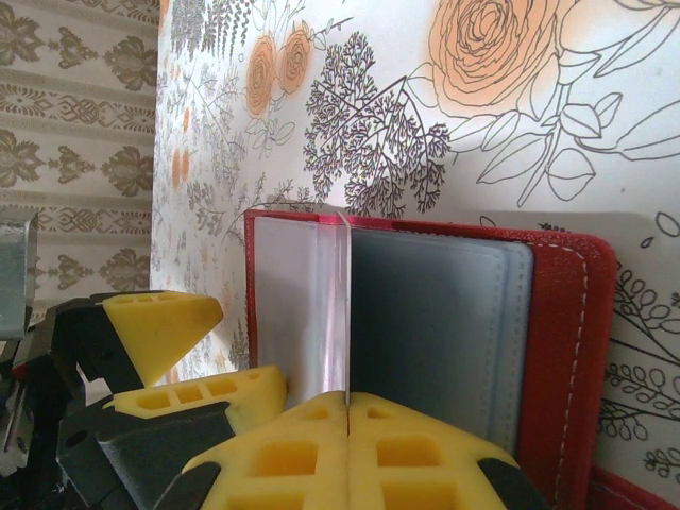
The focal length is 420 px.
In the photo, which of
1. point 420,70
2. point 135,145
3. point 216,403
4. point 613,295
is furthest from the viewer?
point 135,145

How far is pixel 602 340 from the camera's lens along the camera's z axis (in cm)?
6.7

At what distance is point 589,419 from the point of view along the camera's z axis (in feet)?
0.224

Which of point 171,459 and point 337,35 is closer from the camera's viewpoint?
point 171,459

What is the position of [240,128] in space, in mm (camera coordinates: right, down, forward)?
(-59, -72, 237)

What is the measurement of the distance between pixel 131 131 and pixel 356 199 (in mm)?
534

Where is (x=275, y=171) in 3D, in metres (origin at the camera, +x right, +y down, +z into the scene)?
(-0.032, -0.039, 0.195)

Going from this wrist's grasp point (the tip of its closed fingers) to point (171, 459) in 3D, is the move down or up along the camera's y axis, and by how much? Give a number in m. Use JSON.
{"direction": "down", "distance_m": 0.028}

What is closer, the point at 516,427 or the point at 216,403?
the point at 516,427

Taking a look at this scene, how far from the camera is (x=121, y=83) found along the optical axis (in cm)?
54.3

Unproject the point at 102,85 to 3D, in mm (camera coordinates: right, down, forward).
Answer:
(-312, -219, 532)

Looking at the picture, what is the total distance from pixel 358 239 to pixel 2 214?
0.410 feet

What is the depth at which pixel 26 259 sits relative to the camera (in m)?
0.135

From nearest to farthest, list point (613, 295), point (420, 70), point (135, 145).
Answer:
point (613, 295)
point (420, 70)
point (135, 145)

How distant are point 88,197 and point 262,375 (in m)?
0.511

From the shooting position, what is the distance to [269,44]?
20.2cm

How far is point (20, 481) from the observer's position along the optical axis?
0.132 m

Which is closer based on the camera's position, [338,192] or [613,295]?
[613,295]

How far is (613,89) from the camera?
0.236 ft

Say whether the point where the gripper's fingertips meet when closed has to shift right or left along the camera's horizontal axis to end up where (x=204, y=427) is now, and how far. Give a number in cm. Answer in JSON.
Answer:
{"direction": "left", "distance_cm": 4.5}

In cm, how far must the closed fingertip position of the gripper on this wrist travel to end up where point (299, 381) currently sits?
6.9

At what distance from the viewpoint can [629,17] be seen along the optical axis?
0.070 metres

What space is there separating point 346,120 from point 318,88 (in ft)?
0.091

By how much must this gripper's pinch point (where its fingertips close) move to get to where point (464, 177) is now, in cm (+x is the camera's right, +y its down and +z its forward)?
(2.8, -5.4, 0.7)

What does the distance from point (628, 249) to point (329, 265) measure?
0.265 ft

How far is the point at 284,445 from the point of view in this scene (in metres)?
0.071
